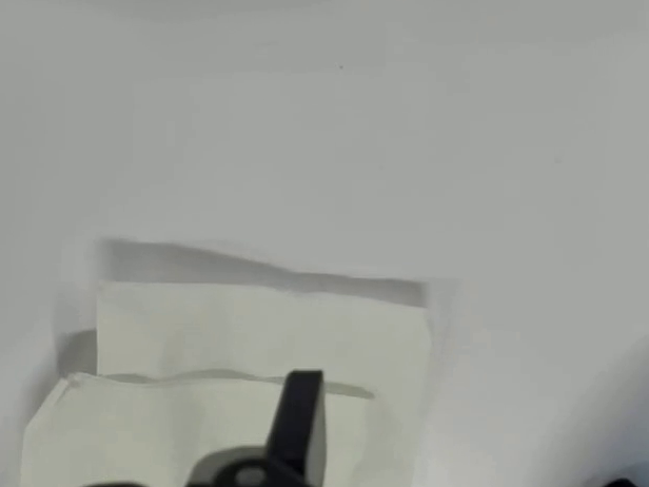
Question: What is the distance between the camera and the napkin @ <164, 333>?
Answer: Its depth is about 0.281 metres.

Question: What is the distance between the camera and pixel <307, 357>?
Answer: Its depth is about 0.288 metres.

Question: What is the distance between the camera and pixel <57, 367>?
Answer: Its depth is about 0.283 metres.

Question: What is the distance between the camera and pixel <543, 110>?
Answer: Its depth is about 0.283 metres.

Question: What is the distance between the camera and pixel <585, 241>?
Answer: Its depth is about 0.292 metres.

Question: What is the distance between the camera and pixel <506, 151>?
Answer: Its depth is about 0.284 metres.

